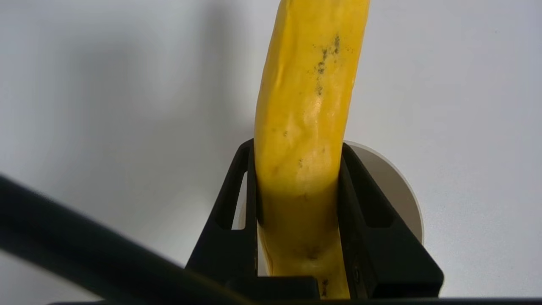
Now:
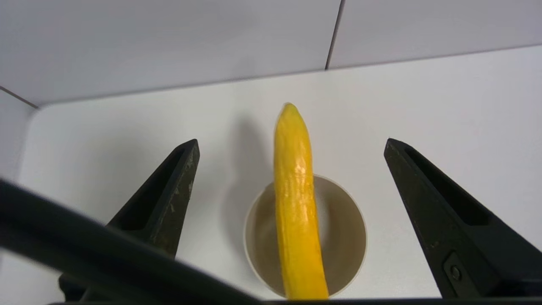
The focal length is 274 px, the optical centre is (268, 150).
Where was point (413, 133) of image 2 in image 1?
[488, 89]
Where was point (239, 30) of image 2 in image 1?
out of view
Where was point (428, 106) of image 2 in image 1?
[518, 51]
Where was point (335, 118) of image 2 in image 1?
[381, 54]
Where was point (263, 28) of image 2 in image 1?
out of view
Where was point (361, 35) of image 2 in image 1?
out of view
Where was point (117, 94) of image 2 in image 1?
out of view
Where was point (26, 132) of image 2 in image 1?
out of view
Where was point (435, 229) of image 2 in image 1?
on the gripper
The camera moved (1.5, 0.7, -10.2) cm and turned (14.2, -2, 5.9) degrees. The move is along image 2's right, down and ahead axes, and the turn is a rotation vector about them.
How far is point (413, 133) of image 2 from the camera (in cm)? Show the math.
Same point in image 1: (488, 89)
Lens distortion: small
With the camera's turn undone = (488, 89) rotated by (-14.2, 2, -5.9) degrees = (492, 135)
Parallax in x = 492 - 413 = 79 px
Pixels from centre = 492 - 268 = 224 px
Depth = (focal length * move right - pixels from centre * move ahead) / parallax = (274 * 1.5 - 224 * (-10.2)) / 79 = (411 - (-2284.8)) / 79 = 2695.8 / 79 = 34.1 cm
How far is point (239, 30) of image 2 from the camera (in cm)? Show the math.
Same point in image 1: out of view, so can't triangulate
Depth ~ 29.6 cm
